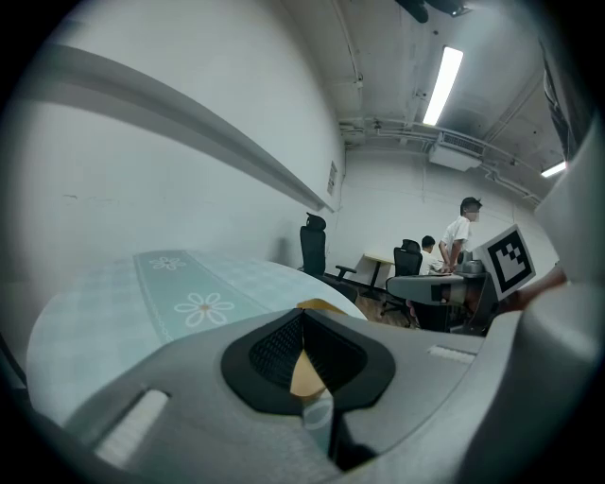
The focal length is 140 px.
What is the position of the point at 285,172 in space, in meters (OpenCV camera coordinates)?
(-0.147, -0.639, 1.301)

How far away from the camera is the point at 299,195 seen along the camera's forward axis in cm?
183.2

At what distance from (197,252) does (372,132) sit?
11.177ft

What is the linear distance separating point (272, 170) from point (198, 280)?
1.147 metres

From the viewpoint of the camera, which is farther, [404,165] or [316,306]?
[404,165]

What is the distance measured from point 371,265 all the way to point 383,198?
4.756ft

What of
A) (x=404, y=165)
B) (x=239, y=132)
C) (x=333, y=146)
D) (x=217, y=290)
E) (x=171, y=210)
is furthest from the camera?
(x=404, y=165)

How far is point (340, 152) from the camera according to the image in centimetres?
269.0

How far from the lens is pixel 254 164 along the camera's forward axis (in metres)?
1.056

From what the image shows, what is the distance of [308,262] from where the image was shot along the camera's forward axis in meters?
1.398

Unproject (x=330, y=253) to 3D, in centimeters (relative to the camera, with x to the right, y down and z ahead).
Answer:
(64.8, 33.7, 312.8)

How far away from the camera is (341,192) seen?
3.121 m

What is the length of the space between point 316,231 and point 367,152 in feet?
8.942

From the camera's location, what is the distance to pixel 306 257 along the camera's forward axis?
1.378 m

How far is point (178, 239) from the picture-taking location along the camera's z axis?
65.8 cm

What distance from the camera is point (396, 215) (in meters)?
2.617

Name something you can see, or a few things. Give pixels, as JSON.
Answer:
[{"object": "tan container", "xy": [307, 372]}]

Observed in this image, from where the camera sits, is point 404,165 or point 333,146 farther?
point 404,165
